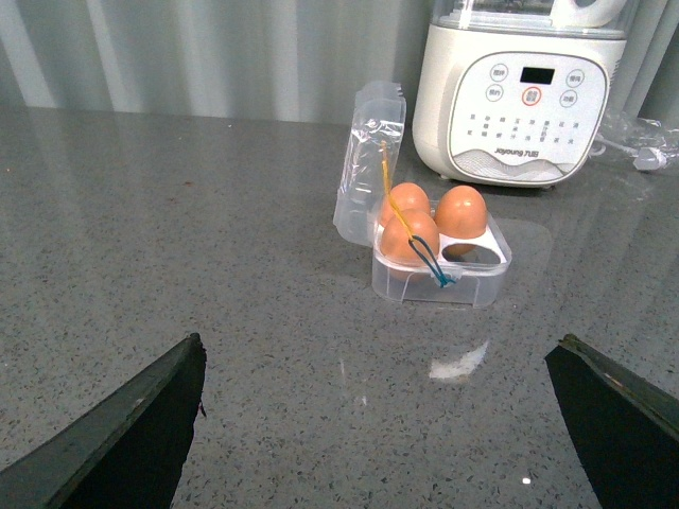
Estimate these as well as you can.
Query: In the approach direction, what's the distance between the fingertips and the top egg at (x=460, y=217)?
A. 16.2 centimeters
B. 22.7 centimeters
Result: B.
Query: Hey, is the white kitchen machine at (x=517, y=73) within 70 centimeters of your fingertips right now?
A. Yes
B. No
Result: A.
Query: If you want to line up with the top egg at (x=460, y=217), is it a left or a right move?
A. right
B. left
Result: A.
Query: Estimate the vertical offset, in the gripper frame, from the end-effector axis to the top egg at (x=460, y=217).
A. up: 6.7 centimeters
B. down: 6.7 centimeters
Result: B.
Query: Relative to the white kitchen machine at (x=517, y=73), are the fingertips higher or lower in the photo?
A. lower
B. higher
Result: A.
